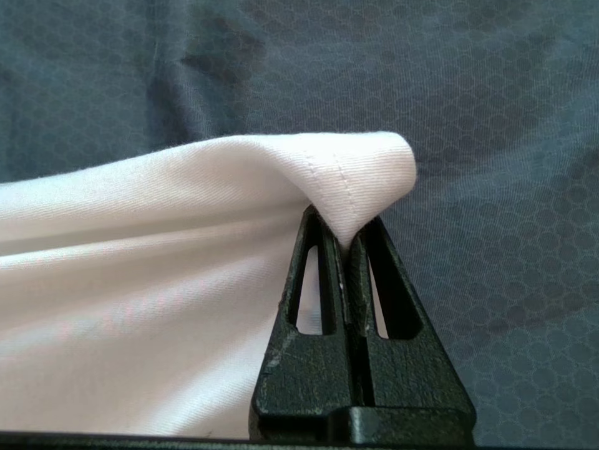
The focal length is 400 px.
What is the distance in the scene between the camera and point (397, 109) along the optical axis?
171 millimetres

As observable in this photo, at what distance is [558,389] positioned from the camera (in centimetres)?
13.9

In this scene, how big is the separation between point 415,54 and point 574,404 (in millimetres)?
149

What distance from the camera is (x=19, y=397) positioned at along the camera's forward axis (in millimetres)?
142

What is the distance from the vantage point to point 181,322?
144 mm

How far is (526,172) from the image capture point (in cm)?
16.1

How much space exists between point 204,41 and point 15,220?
0.105 meters

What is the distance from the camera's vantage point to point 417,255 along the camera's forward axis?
0.523ft

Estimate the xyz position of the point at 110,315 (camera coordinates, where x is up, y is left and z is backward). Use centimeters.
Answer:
(-3.3, 6.8, -14.4)

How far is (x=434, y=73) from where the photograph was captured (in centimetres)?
17.2

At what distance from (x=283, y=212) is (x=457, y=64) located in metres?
0.104

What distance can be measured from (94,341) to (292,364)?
0.099m

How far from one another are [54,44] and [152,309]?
0.133m

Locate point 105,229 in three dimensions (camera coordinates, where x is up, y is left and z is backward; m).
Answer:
(-0.001, 0.068, -0.142)

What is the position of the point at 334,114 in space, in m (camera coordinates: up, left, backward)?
(0.047, -0.015, -0.173)

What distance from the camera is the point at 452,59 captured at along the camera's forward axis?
6.78 inches

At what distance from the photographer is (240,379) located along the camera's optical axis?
0.457 ft

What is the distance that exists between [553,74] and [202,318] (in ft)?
0.572
